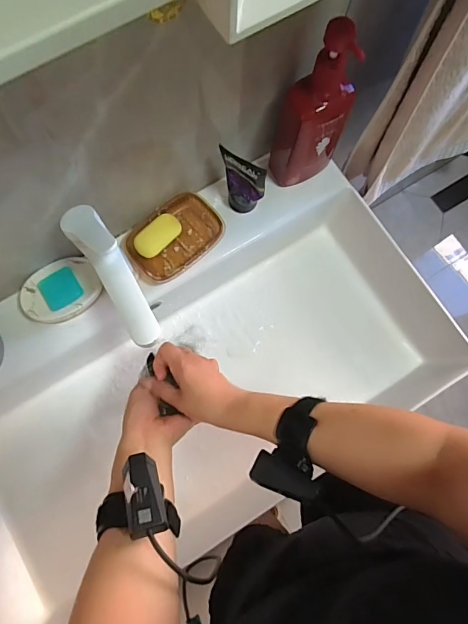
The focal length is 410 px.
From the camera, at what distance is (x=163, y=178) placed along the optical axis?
58.3cm

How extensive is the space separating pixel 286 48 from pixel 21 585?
828 mm

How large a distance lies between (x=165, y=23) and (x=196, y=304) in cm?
43.9

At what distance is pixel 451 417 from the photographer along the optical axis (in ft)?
4.826

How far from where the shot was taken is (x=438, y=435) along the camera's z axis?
33.3 centimetres

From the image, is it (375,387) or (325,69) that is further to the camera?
(375,387)

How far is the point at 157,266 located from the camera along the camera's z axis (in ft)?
2.073

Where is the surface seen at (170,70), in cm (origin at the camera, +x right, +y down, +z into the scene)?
(-6.5, -25.0, 42.1)

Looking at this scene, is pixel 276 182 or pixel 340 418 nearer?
pixel 340 418

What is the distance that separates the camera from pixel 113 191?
1.797ft

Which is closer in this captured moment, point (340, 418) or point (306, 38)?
point (340, 418)

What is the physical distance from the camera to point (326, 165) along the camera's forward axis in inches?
26.40

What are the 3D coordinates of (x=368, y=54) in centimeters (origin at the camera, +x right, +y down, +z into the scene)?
(23.4, -44.9, 71.1)

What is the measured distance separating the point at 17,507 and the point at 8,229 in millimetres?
454

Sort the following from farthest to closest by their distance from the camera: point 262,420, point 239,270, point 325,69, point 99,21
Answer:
point 239,270
point 325,69
point 262,420
point 99,21

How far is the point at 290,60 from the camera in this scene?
20.48 inches

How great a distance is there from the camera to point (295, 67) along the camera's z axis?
1.741 feet

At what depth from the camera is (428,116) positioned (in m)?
0.607

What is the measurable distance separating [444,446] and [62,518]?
596 mm

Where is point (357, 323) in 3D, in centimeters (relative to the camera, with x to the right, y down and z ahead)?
(22.4, 2.1, 73.7)

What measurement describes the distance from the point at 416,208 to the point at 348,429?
1.503m

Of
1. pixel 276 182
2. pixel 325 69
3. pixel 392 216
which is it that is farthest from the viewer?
pixel 392 216

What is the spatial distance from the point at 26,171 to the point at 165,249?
0.780 feet
